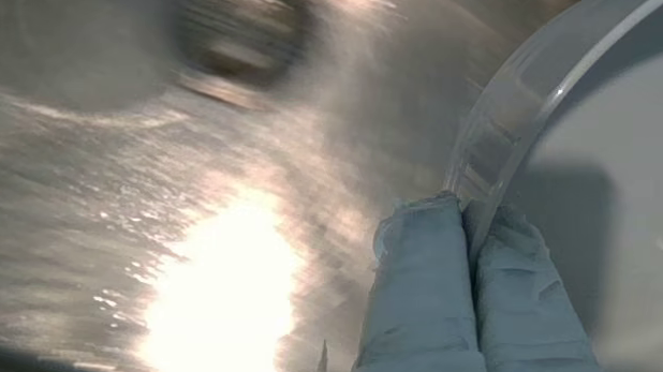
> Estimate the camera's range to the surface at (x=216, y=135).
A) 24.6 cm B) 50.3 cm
B)
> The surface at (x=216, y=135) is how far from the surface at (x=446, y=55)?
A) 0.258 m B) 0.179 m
B)
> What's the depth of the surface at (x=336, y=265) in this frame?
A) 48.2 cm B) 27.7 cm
A)
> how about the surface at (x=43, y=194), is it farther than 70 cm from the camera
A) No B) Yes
A)
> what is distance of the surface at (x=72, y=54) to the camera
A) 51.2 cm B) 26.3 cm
A)
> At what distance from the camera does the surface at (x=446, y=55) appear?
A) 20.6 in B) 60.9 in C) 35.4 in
A)
